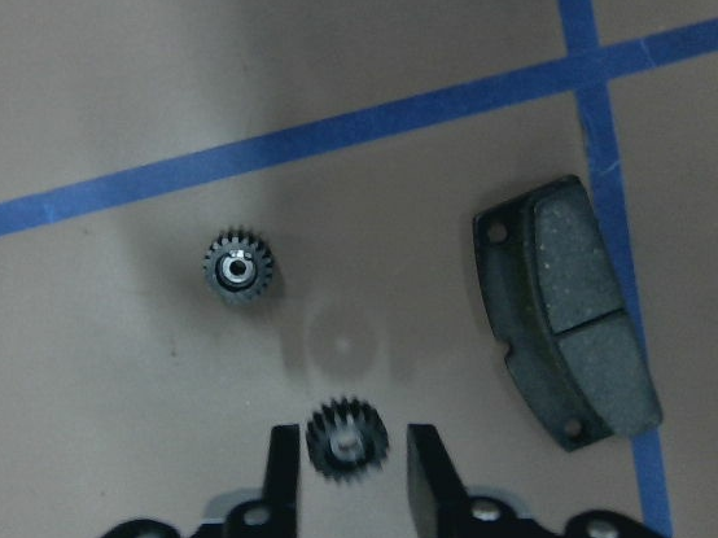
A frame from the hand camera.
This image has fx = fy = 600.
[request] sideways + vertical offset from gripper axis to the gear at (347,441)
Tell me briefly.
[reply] Roughly 0.002 m left and 0.011 m up.
